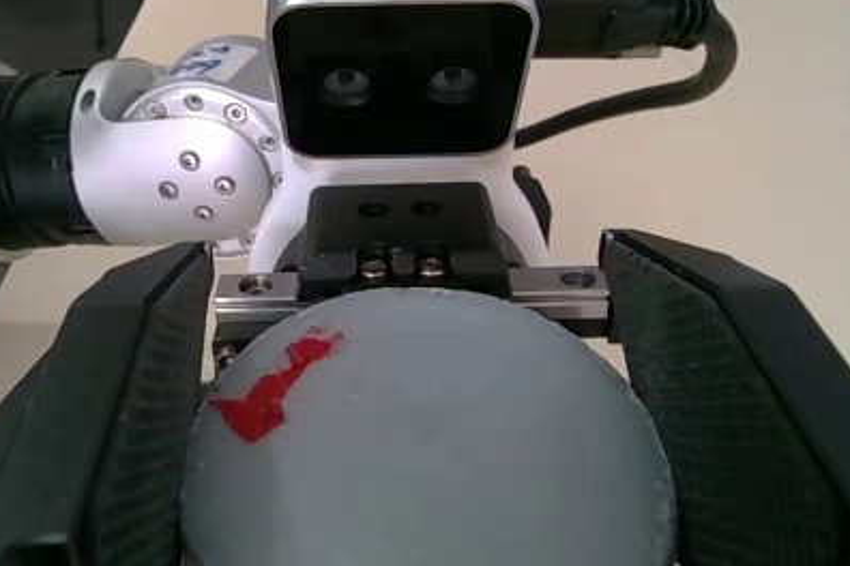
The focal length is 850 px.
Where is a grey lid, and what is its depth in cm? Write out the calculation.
Position in the image: (447, 530)
Endpoints: (185, 495), (670, 495)
Size in the image = 670 − 185 = 485 px
Physical size ≈ 4.5 cm
Depth = focal length × physical size / size in the image = 850 × 4.5 / 485 = 7.9 cm
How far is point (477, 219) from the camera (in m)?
0.16
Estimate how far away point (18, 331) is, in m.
0.36
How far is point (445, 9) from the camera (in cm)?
12.7
